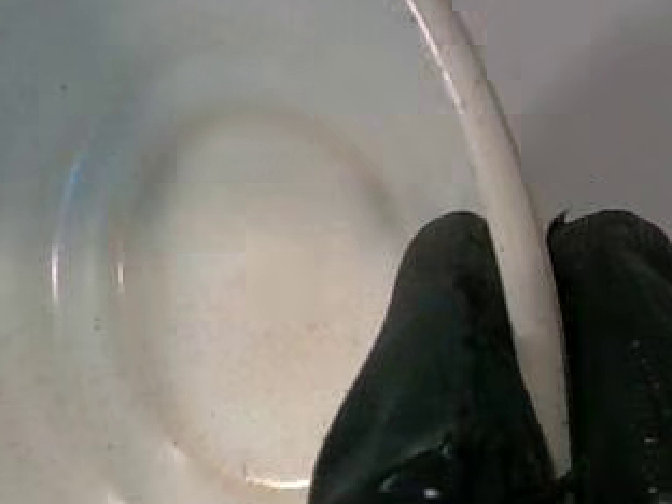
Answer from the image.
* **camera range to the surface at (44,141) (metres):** 0.165
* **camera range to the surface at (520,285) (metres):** 0.072
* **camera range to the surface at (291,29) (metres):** 0.127
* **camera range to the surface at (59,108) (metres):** 0.161
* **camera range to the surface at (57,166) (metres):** 0.167
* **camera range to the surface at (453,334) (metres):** 0.070
